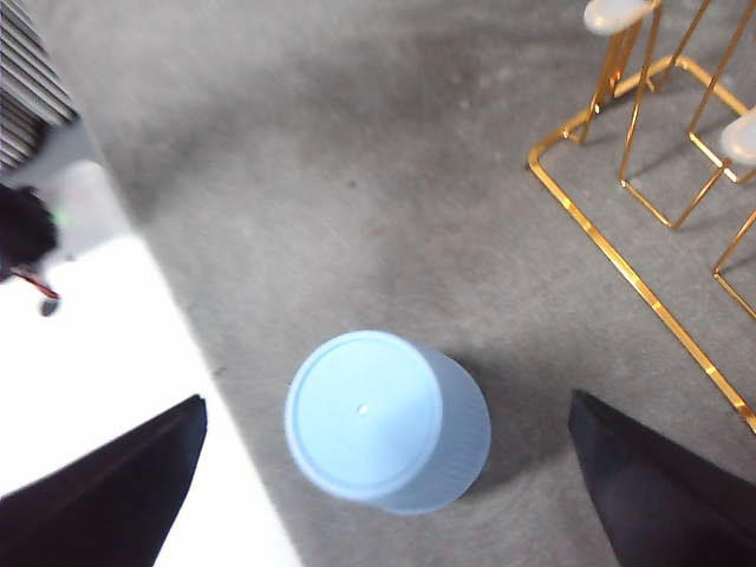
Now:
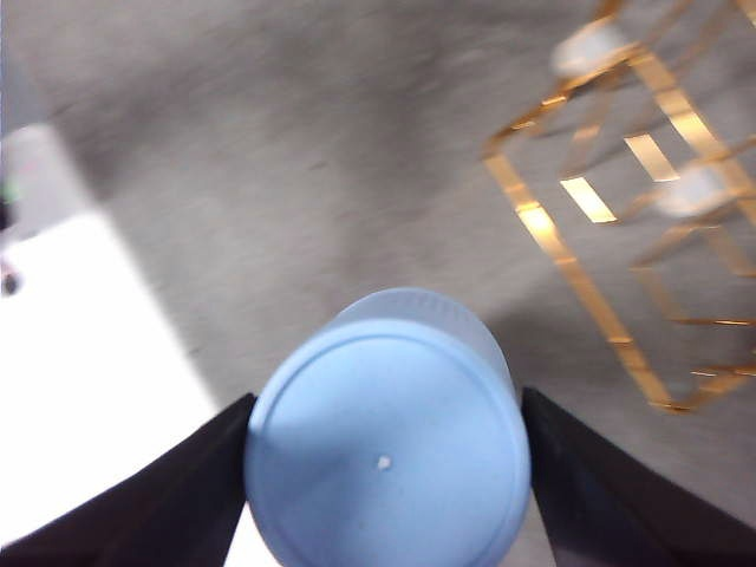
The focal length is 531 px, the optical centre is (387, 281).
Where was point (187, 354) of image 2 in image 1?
[213, 374]
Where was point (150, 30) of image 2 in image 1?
[198, 72]
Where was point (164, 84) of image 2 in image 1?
[208, 118]
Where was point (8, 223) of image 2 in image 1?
[51, 246]
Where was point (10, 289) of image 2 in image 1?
[47, 310]
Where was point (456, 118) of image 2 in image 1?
[493, 132]
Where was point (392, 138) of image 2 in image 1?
[428, 154]
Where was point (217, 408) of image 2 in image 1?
[240, 433]
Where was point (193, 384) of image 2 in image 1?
[215, 408]
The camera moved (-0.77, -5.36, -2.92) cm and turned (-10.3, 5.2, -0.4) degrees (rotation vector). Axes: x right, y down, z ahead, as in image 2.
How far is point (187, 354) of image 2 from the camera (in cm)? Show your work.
Same point in image 1: (213, 374)
Lens distortion: small
With the camera's turn undone = (213, 374) rotated by (10.3, -5.2, 0.4) degrees = (161, 278)
Parallax in y = 278 − 354 = -76 px
Pixels from centre = 278 − 281 = -3 px
Depth = (focal length × move down − pixels from centre × move ahead) / parallax = (531 × (-5.36) − (-3) × (-2.92)) / (-76) = (-2846.16 − 8.76) / (-76) = -2854.92 / (-76) = 37.6 cm
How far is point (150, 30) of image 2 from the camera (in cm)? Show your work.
Same point in image 1: (198, 72)
Lens distortion: small
With the camera's turn undone = (198, 72) rotated by (10.3, -5.2, 0.4) degrees = (122, -61)
Parallax in y = -61 − 30 = -91 px
Pixels from centre = -61 − 281 = -342 px
Depth = (focal length × move down − pixels from centre × move ahead) / parallax = (531 × (-5.36) − (-342) × (-2.92)) / (-91) = (-2846.16 − 998.64) / (-91) = -3844.8 / (-91) = 42.3 cm
